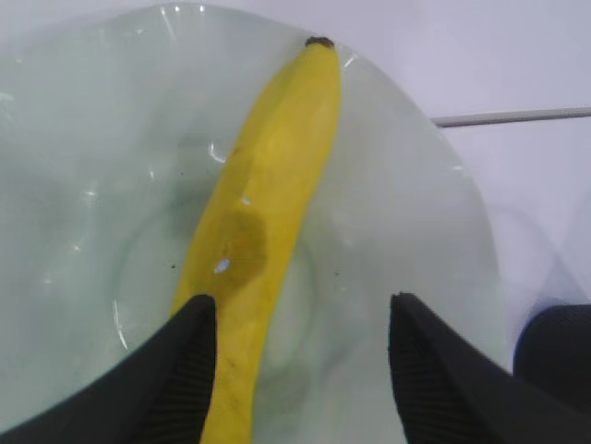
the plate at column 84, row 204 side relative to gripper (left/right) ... Left.
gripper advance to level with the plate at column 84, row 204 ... 74 millimeters.
